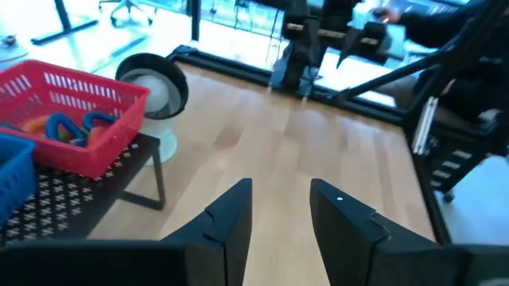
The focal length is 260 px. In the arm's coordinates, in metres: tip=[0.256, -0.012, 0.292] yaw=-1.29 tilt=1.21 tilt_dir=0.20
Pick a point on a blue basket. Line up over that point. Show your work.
Blue basket: pixel (18, 187)
Spot straight below the gripper: below the image
Gap right in the image ~ -0.195 m
Gap up in the image ~ 0.072 m
Image right, in the arm's axes = (cos(yaw), sin(yaw)) = (cos(-1.29), sin(-1.29)) = (0.277, -0.961)
Image up, in the arm's axes = (-sin(yaw), cos(yaw)) = (0.961, 0.277)
Move = gap right * image right + gap up * image up = -0.195 * (0.277, -0.961) + 0.072 * (0.961, 0.277) = (0.015, 0.207) m
Target = tip + move = (0.256, -0.012) + (0.015, 0.207) = (0.271, 0.195) m
Distance to move = sqrt(0.015**2 + 0.207**2) = 0.208 m
Already lined up (within 0.02 m)? 0.208 >= 0.02, so no
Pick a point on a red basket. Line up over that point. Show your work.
Red basket: pixel (44, 88)
Spot straight below the gripper: below the image
Gap right in the image ~ -0.254 m
Gap up in the image ~ 0.214 m
Image right, in the arm's axes = (cos(yaw), sin(yaw)) = (cos(-1.29), sin(-1.29)) = (0.277, -0.961)
Image up, in the arm's axes = (-sin(yaw), cos(yaw)) = (0.961, 0.277)
Move = gap right * image right + gap up * image up = -0.254 * (0.277, -0.961) + 0.214 * (0.961, 0.277) = (0.135, 0.303) m
Target = tip + move = (0.256, -0.012) + (0.135, 0.303) = (0.391, 0.291) m
Distance to move = sqrt(0.135**2 + 0.303**2) = 0.332 m
Already lined up (within 0.02 m)? 0.332 >= 0.02, so no
